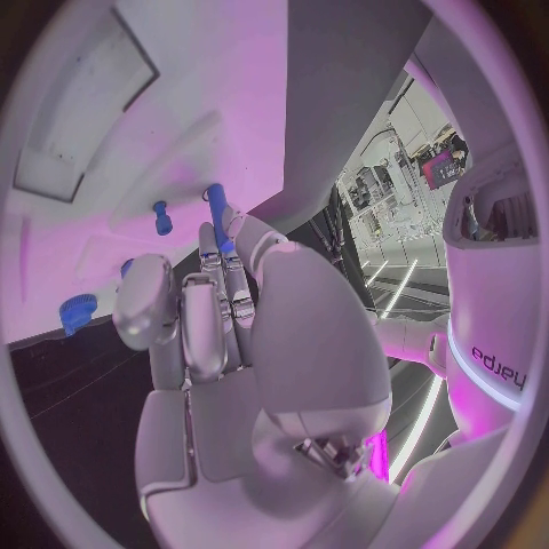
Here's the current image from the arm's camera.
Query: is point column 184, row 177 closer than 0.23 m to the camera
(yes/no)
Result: yes
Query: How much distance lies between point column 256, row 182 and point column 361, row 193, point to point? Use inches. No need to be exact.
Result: approx 138 in
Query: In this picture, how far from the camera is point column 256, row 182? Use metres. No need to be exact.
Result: It's 0.17 m away.
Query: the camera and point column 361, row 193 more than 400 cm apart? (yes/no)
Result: no
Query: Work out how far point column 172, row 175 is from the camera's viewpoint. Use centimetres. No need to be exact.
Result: Close to 9 cm.
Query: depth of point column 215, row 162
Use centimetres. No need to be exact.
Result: Its depth is about 11 cm.
